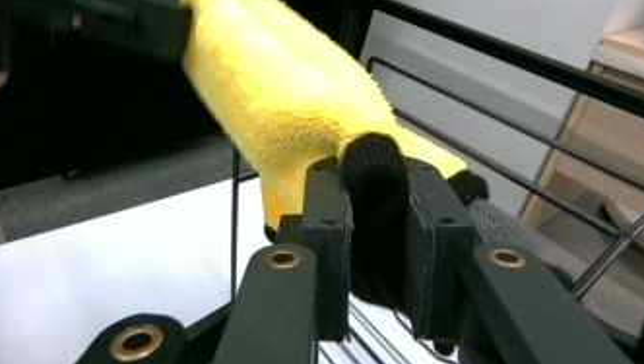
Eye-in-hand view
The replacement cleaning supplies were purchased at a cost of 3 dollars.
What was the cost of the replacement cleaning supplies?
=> 3 dollars
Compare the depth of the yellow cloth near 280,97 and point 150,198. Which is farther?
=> Comparing the yellow cloth near 280,97 with point 150,198, the object at greater depth is point 150,198.
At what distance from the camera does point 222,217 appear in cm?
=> Point 222,217 is at a depth of 53.0cm.
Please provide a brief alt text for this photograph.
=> Robot gripper grasping a fuzzy fabric item beside a rack
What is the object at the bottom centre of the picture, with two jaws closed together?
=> A robotic gripper
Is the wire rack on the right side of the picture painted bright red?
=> No, the wire rack is black.
